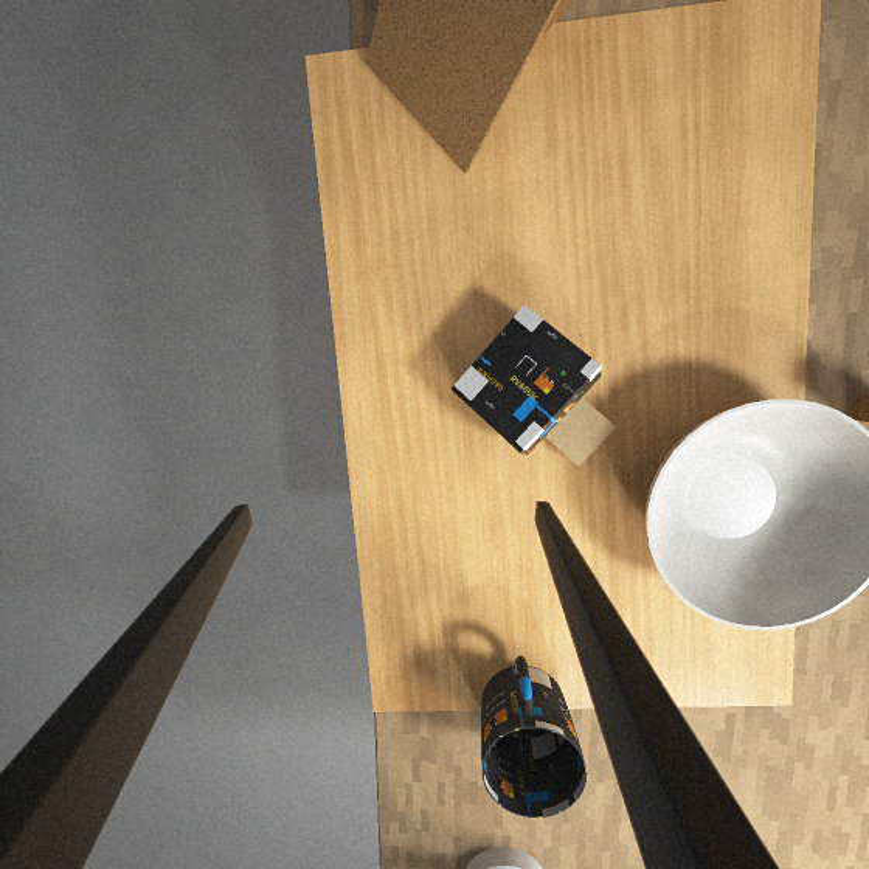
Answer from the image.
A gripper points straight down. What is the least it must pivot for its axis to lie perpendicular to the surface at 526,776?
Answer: roughly 89 degrees
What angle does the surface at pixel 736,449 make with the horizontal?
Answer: roughly 13 degrees
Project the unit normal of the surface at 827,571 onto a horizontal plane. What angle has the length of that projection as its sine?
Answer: roughly 62 degrees
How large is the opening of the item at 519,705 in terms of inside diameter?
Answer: roughly 84 millimeters
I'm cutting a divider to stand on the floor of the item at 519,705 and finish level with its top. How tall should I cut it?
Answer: roughly 80 millimeters
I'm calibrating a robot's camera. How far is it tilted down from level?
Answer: roughly 80 degrees
